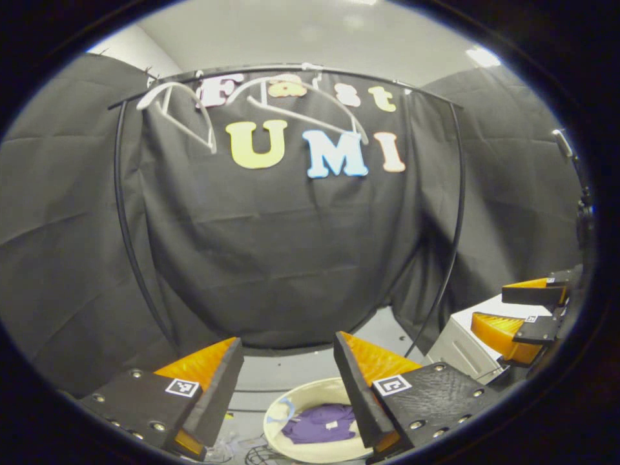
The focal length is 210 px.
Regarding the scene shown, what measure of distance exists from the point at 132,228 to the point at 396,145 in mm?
1494

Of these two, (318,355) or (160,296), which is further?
(318,355)

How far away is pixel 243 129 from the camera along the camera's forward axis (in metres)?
0.871

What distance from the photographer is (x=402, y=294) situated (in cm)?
131.9

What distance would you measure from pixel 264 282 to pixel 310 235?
0.359 meters

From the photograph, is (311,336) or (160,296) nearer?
(160,296)

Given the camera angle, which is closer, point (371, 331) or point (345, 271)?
point (345, 271)

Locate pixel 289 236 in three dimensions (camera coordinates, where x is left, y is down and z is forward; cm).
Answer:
(9.9, 1.9, 97.9)

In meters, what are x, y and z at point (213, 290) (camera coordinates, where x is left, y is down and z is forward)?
(0.492, 0.348, 0.944)

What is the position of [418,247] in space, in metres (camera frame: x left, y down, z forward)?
(-0.733, 0.111, 1.254)

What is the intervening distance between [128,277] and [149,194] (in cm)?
48.1

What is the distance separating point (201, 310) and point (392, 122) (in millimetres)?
1673

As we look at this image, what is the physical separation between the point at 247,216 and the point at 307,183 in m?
0.333

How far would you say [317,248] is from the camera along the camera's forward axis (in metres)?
1.028

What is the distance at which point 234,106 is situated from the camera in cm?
81.2

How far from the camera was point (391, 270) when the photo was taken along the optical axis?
1.202m

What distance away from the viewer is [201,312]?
959 millimetres

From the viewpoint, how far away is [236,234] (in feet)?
3.011

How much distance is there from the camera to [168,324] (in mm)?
829

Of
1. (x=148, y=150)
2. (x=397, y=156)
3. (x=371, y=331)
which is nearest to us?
(x=148, y=150)

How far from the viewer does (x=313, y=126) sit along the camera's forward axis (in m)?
0.920

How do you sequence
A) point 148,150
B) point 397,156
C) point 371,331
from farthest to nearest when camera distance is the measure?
point 371,331 → point 397,156 → point 148,150

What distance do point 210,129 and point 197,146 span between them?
0.413 feet
